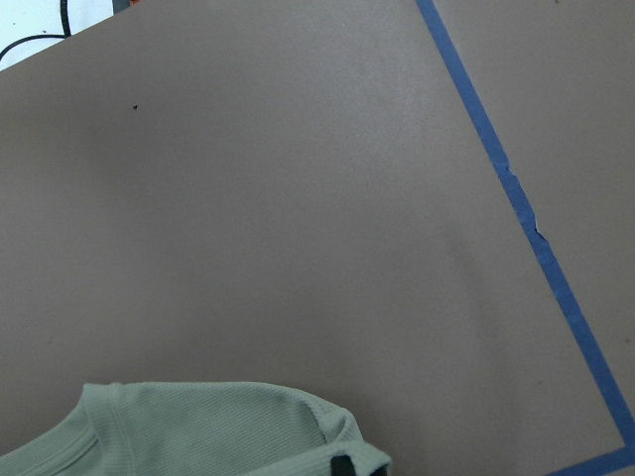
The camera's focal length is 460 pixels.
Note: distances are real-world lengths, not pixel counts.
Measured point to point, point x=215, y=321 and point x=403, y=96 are 19.4 centimetres apart.
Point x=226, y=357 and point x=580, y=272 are 22.5 centimetres apart.
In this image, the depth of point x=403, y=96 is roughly 30.6 centimetres.
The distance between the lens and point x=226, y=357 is 29.8 centimetres.
